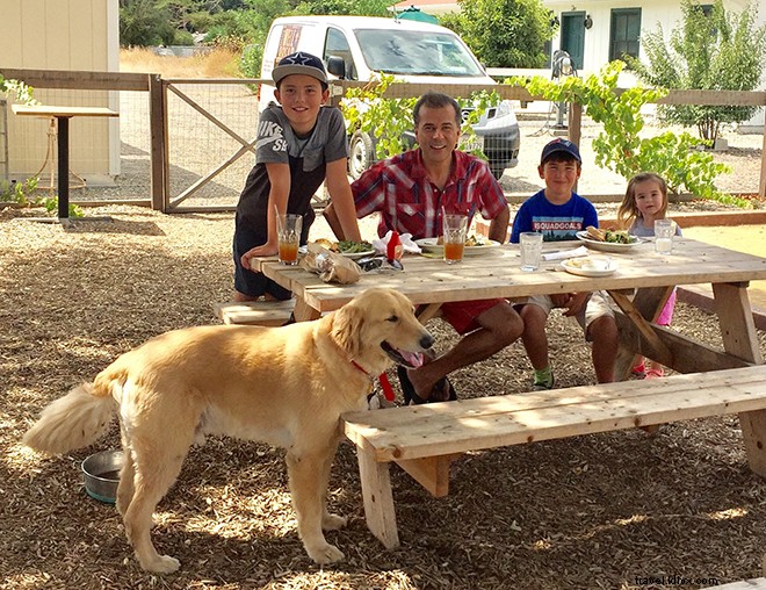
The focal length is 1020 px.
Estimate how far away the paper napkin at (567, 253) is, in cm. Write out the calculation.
Edges: (542, 258), (587, 250)
True size ≈ 21.1 cm
Apparent size = √((587 − 542)² + (258 − 250)²) = 46 px
Depth = focal length × true size / apparent size = 1020 × 21.1 / 46 = 467.9 cm
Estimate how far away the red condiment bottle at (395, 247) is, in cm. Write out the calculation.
Edges: (394, 230), (394, 260)
True size ≈ 12.6 cm
Apparent size = 260 − 230 = 30 px
Depth = focal length × true size / apparent size = 1020 × 12.6 / 30 = 428.4 cm
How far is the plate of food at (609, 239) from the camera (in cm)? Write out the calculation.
Edges: (575, 235), (641, 245)
True size ≈ 32.1 cm
Apparent size = √((641 − 575)² + (245 − 235)²) = 67 px
Depth = focal length × true size / apparent size = 1020 × 32.1 / 67 = 488.7 cm
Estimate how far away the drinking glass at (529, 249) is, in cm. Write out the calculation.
Edges: (531, 232), (531, 271)
True size ≈ 17.1 cm
Apparent size = 271 − 232 = 39 px
Depth = focal length × true size / apparent size = 1020 × 17.1 / 39 = 447.2 cm
